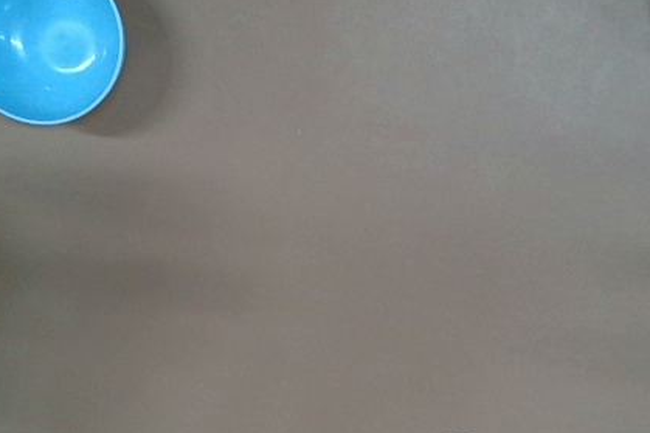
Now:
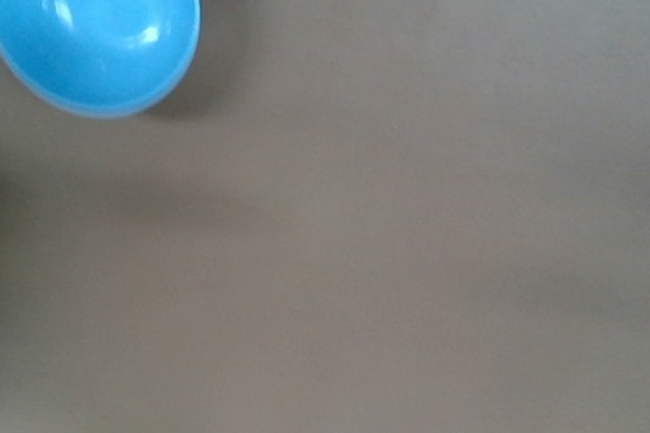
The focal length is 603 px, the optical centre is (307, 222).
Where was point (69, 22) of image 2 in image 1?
[23, 56]
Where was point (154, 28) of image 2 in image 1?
[93, 59]
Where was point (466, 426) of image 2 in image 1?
[391, 409]
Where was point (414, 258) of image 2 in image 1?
[327, 249]
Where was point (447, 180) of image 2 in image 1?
[348, 178]
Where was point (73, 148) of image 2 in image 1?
[29, 163]
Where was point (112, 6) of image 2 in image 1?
[59, 43]
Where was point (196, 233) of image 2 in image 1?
[135, 234]
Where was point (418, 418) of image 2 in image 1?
[346, 403]
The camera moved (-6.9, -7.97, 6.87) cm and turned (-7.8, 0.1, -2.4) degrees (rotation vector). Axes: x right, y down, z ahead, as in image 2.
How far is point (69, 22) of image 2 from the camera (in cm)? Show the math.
In image 1: (23, 56)
Lens distortion: small
Without the rotation = (23, 56) rotated by (7.8, -0.1, 2.4) degrees = (17, -49)
Disparity in y = -49 - 22 = -71 px
Pixels from centre = -49 - 222 = -271 px
Depth = (focal length · move down - pixels from centre · move ahead) / disparity = (603 · (-7.97) - (-271) · 6.87) / (-71) = (-4805.91 - (-1861.77)) / (-71) = -2944.14 / (-71) = 41.5 cm
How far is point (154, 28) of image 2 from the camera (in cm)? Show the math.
In image 1: (93, 59)
Lens distortion: small
Without the rotation = (93, 59) rotated by (7.8, -0.1, 2.4) degrees = (90, -43)
Disparity in y = -43 - 28 = -71 px
Pixels from centre = -43 - 222 = -265 px
Depth = (focal length · move down - pixels from centre · move ahead) / disparity = (603 · (-7.97) - (-265) · 6.87) / (-71) = (-4805.91 - (-1820.55)) / (-71) = -2985.36 / (-71) = 42.0 cm
